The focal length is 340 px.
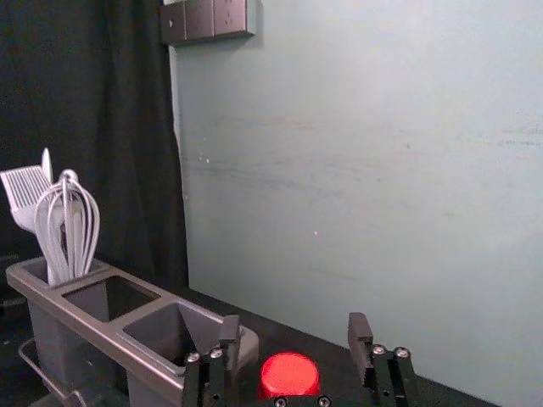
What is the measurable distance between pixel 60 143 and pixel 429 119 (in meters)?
0.79

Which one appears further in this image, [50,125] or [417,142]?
[50,125]

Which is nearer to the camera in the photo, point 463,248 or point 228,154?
point 463,248

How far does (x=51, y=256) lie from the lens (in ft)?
0.90

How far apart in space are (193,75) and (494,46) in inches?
25.48

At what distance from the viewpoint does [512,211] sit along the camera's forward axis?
0.56 m

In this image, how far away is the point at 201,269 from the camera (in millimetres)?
992

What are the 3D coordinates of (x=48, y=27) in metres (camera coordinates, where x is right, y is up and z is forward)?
(-0.470, 0.375, 0.700)

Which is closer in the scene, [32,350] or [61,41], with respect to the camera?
[32,350]

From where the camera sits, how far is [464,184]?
594 mm

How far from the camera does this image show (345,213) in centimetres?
72.3

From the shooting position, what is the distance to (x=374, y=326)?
2.446ft

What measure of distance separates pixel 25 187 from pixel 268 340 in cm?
33.8

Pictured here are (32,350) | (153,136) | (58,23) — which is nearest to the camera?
(32,350)

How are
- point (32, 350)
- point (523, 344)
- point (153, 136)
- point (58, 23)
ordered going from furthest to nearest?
point (153, 136) > point (58, 23) > point (523, 344) > point (32, 350)

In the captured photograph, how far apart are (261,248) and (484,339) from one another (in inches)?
20.08

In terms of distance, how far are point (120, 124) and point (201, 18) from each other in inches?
12.76

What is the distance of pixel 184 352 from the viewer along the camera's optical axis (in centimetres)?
24.8

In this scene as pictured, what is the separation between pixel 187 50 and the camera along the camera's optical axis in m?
0.84

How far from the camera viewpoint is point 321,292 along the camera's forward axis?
0.80 meters

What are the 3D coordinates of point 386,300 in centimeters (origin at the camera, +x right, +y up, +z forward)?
(24.9, -20.8, 71.7)

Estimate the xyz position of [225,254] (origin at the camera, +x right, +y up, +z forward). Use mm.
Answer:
(-127, -141, 931)

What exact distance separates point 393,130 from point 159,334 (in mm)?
562
